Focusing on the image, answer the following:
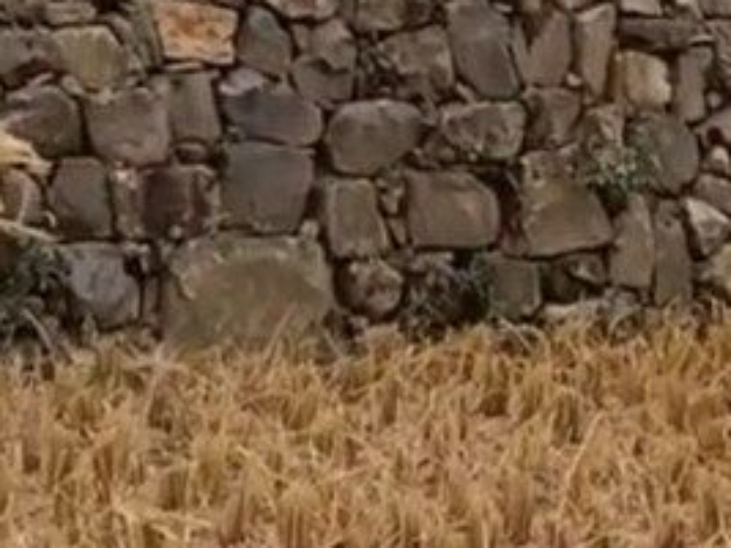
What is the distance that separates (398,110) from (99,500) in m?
2.92

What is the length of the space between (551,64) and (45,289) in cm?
188

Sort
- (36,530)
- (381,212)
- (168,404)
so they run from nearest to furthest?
(36,530) < (168,404) < (381,212)

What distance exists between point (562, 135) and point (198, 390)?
200 centimetres

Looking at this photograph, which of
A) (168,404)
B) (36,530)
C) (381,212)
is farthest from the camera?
(381,212)

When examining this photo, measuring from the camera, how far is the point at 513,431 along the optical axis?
678 cm

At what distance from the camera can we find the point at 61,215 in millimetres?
7975

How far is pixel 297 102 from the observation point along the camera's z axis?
27.4 ft

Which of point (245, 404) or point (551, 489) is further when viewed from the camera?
point (245, 404)

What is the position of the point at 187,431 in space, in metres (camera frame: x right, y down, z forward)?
(-0.44, 0.39, 6.80)

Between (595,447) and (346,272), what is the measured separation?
229 centimetres

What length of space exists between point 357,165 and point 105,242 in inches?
34.2

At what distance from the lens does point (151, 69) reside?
8.12 meters

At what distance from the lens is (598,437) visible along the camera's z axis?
6428 mm

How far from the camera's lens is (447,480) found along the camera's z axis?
235 inches

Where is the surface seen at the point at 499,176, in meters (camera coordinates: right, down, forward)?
(0.43, -0.31, 8.67)

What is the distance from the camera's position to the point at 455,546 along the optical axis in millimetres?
5354

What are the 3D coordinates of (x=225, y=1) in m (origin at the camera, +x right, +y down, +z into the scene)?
(-0.42, -0.82, 8.26)

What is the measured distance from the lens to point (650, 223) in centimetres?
888

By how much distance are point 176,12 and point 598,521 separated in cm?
305

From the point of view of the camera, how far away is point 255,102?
830 cm

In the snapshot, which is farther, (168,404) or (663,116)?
(663,116)
